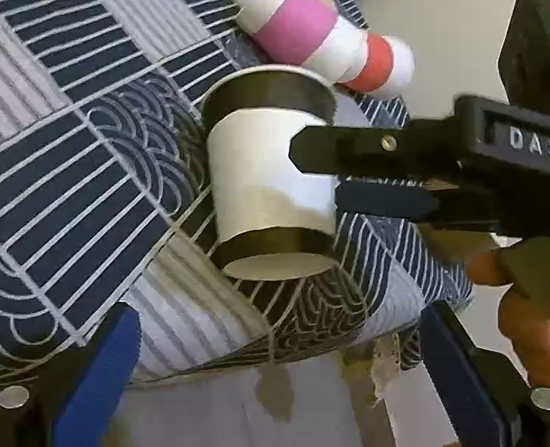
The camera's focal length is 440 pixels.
How far does the cup at (270, 173) lie from the point of view of this shot?
19.9 centimetres
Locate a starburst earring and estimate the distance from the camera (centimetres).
I can't spot any starburst earring.
Which is at less depth: pixel (389, 172) or pixel (295, 389)?
Pixel (389, 172)
Tell me the distance from the camera to pixel (188, 336).
19.6 centimetres
